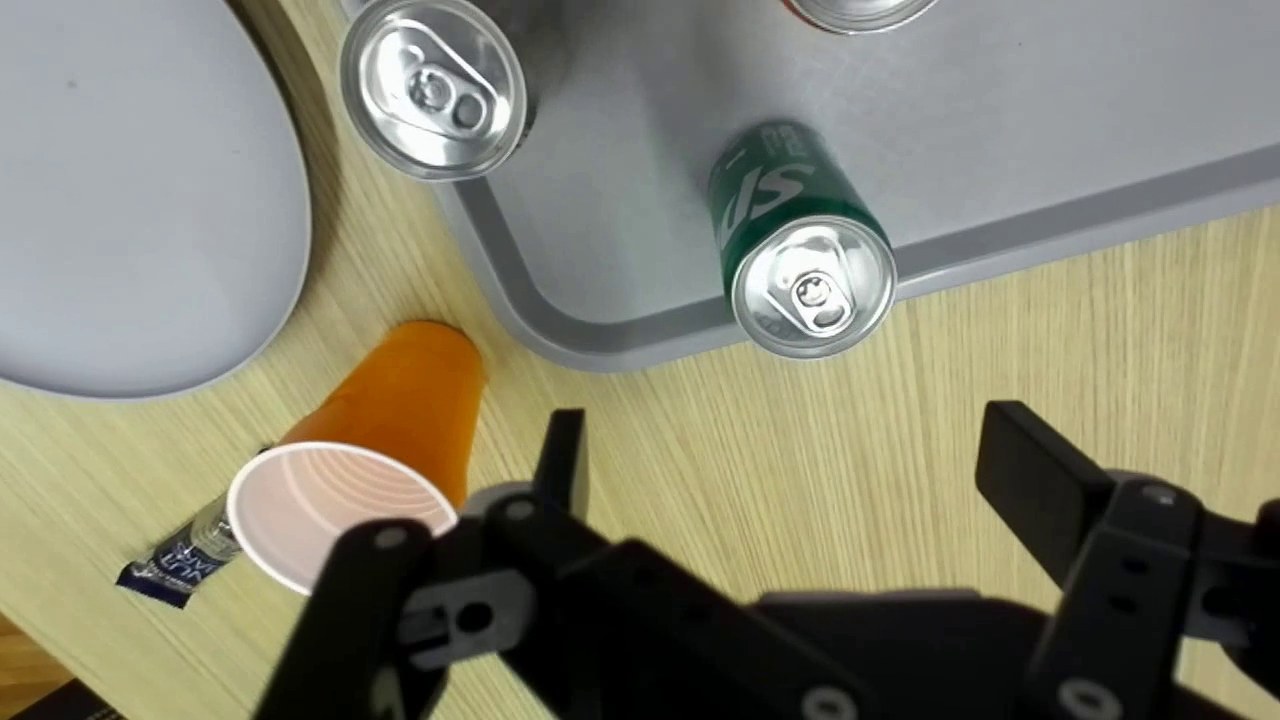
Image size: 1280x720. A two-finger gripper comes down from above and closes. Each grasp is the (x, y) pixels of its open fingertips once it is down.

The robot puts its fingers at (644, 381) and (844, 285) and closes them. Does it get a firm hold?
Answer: No

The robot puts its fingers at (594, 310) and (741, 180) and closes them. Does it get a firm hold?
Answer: No

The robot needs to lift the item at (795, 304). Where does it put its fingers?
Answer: [[698, 288], [906, 210]]

